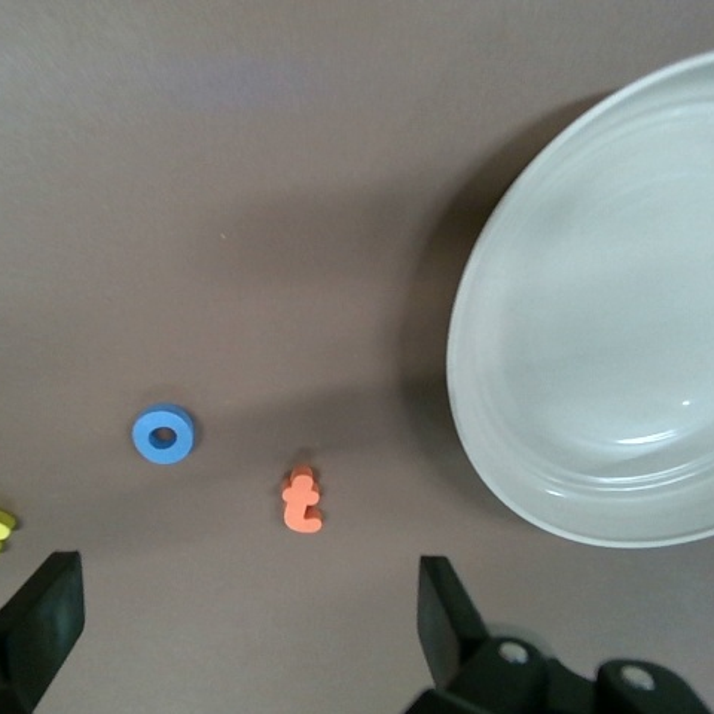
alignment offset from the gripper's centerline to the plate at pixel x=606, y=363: right 6 inches and up 2 inches
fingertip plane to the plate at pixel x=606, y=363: 3 inches
